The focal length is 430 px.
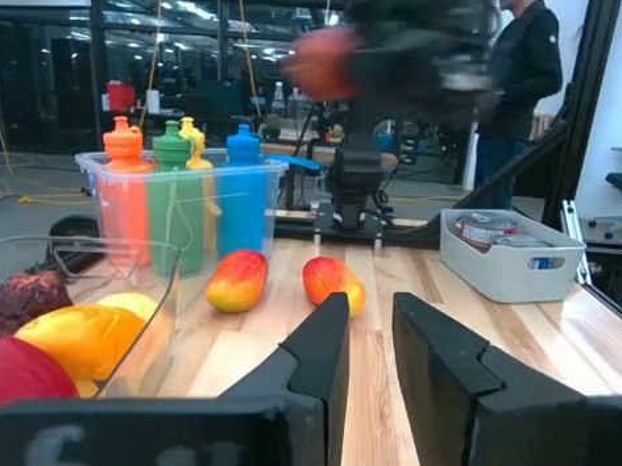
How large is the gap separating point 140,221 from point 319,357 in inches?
20.39

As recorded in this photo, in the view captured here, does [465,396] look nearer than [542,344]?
Yes

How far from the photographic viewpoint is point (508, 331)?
49.4cm

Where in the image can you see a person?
(521,75)

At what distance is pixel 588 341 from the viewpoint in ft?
1.567

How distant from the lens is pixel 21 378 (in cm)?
20.4

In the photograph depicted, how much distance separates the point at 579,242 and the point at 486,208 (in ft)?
0.758

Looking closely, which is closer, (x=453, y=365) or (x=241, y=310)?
(x=453, y=365)

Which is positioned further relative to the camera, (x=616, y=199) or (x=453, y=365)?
(x=616, y=199)

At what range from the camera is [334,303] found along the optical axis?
0.319ft

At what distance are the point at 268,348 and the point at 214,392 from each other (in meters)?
0.081

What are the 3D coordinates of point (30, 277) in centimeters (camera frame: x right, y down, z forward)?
(-23.7, 3.8, 37.4)

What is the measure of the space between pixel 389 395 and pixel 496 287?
0.272 meters

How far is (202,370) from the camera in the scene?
401mm

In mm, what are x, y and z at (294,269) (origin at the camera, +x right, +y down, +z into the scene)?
(-24, 55, 649)

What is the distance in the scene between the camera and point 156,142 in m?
0.575

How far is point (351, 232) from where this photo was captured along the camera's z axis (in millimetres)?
769

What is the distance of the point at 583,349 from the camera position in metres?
0.461
